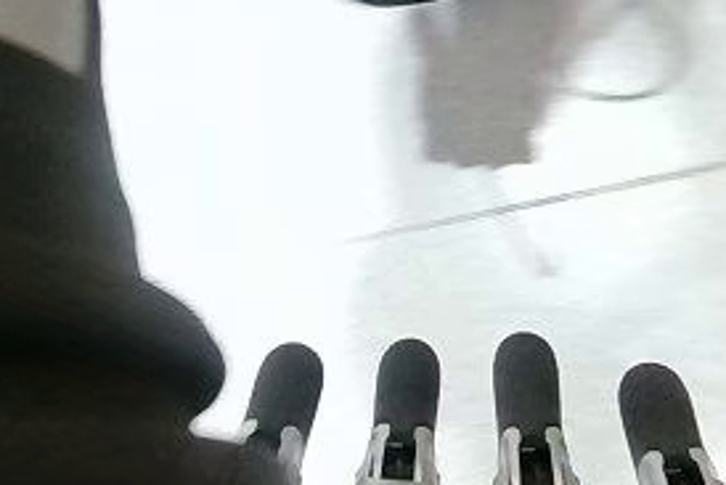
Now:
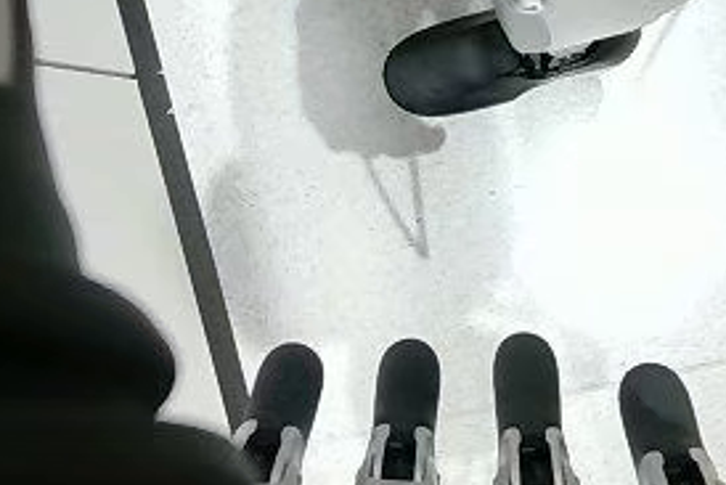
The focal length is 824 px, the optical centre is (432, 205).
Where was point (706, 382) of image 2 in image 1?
[392, 247]
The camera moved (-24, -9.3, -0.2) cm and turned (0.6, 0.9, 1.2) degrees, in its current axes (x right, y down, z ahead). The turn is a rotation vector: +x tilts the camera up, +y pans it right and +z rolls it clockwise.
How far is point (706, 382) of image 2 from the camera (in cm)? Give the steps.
In image 1: (392, 247)
Lens distortion: small
With the camera's turn undone = (392, 247) rotated by (-0.6, -0.9, -1.2) degrees = (380, 257)
Shift in x = 380 - 706 = -326 px
Pixels from centre = 380 - 432 = -52 px
Depth = (focal length * move right - pixels from centre * move ahead) / shift = (824 * (-24) - (-52) * (-0.2)) / (-326) = (-19776 - 10.4) / (-326) = -19786.4 / (-326) = 60.7 cm
